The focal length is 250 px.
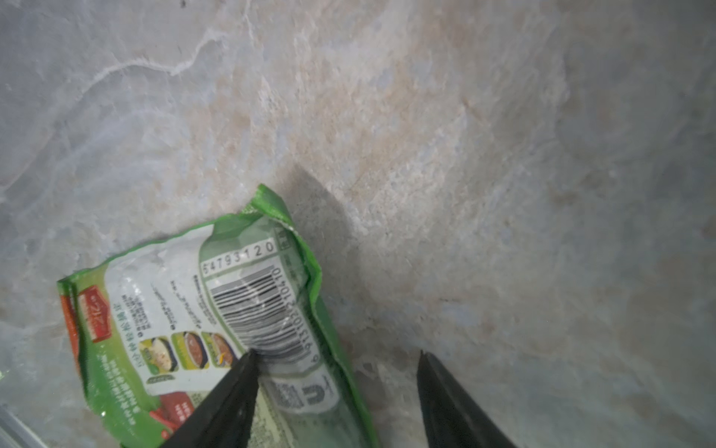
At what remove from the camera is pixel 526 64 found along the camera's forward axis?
3.24 inches

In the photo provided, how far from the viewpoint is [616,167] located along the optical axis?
0.082 metres

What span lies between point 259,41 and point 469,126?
8.2cm

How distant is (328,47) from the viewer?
0.091 metres

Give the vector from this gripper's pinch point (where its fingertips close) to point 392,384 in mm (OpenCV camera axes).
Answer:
(20, 12, 10)

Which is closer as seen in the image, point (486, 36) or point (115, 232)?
point (486, 36)

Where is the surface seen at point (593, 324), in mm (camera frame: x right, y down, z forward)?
(90, 33, 90)

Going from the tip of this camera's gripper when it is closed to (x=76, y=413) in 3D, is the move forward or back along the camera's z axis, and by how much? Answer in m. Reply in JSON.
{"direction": "forward", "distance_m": 0.041}

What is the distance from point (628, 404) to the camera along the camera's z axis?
92 millimetres

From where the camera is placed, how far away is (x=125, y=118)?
10.6 centimetres

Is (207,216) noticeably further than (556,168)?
Yes

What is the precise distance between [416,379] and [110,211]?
150mm

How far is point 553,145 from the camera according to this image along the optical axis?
8.4 cm

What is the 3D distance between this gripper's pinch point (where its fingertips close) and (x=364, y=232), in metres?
0.049

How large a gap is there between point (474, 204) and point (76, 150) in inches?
6.65

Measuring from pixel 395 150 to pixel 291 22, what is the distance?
2.27 inches

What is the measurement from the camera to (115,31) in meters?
0.101

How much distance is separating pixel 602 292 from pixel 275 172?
126 mm

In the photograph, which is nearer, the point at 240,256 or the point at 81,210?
the point at 240,256

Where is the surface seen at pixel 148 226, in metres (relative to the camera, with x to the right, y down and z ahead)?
(-0.086, 0.001, 0.111)

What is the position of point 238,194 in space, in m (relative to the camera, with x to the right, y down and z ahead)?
(-0.043, -0.011, 0.104)

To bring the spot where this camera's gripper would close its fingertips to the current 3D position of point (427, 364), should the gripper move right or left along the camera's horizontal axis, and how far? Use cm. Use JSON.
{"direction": "right", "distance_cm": 3.1}

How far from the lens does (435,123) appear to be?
8.9 centimetres

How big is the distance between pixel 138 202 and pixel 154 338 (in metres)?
0.055

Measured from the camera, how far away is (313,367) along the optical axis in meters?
0.087
